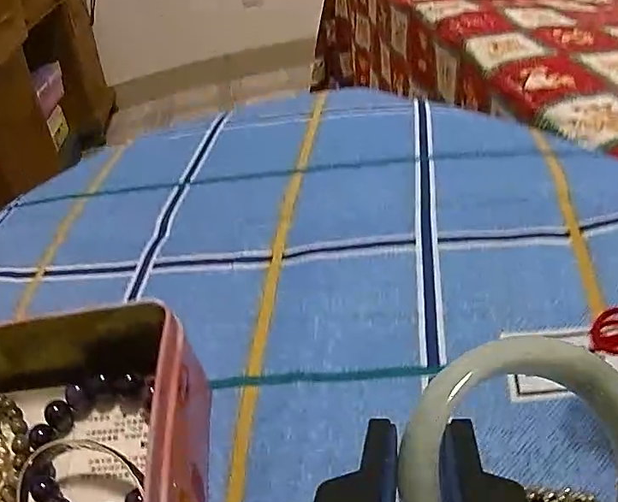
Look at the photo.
Q: what is distance of the point at (514, 71) to the camera
Answer in millimetres. Answer in JSON.
A: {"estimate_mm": 491}
Q: Is the camera closer to the blue checked cloth near (323, 240) than to the open pink tin near (178, 392)? Answer in JSON.
A: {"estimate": false}
Q: In this picture, how far from the camera is the point at (60, 5)? Answer in millimetres. Answer in JSON.
A: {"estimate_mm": 1525}
Q: what depth is the point at (80, 442) at
Answer in millimetres. Answer in JSON.
A: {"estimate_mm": 199}
Q: From the camera's point of view, is the point at (472, 479) or the point at (297, 41) farther away? Answer in JSON.
A: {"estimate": "point at (297, 41)"}
